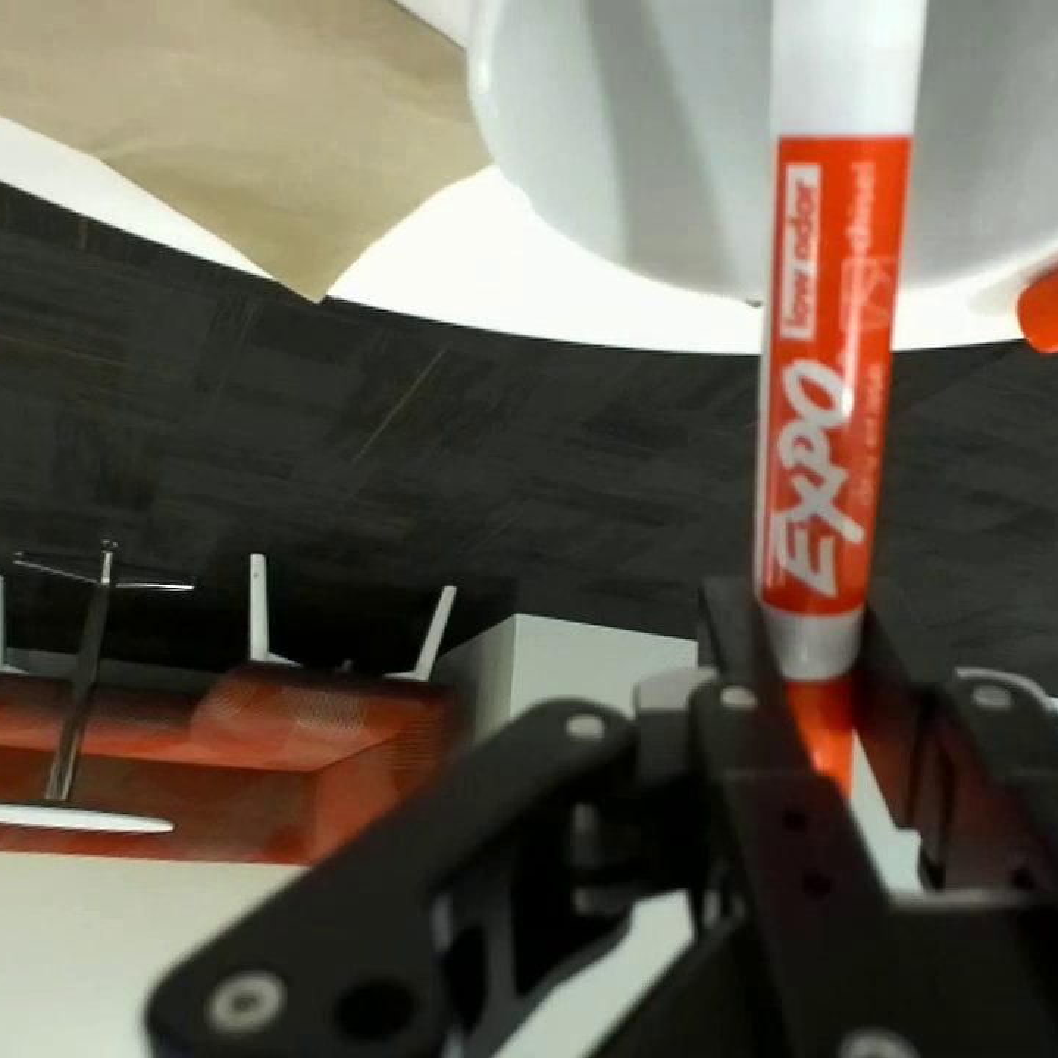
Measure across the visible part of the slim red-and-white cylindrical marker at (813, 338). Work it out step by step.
Real span ≈ 1.5 cm
Opposite edges: (765, 337), (890, 341)
Span in the image = √((890 − 765)² + (341 − 337)²) = 125 px
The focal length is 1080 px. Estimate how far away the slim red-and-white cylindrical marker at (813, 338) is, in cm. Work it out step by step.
Distance from the camera = focal length × real span ÷ span in the image = 1080 × 1.5 ÷ 125 = 13.0 cm
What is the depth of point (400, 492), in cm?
268.7
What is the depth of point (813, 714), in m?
0.155
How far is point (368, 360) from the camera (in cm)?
200.3
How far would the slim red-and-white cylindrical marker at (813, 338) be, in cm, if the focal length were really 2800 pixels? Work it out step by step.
Distance from the camera = focal length × real span ÷ span in the image = 2800 × 1.5 ÷ 125 = 33.6 cm
